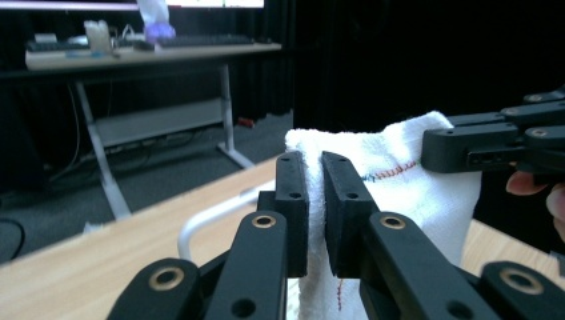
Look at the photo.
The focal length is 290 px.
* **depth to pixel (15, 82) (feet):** 2.6
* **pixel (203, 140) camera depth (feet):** 7.1
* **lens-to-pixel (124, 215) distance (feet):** 4.4
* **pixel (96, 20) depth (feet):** 4.4
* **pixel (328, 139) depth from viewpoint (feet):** 0.4
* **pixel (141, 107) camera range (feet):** 6.0
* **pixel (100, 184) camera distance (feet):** 5.3
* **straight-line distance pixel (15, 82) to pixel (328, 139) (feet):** 3.3
